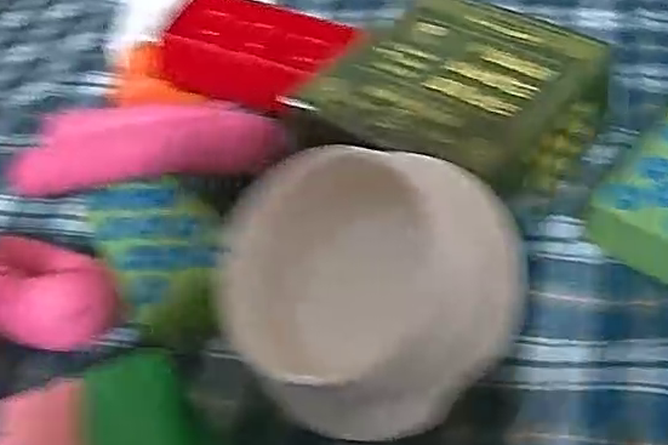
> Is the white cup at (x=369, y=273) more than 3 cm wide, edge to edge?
Yes
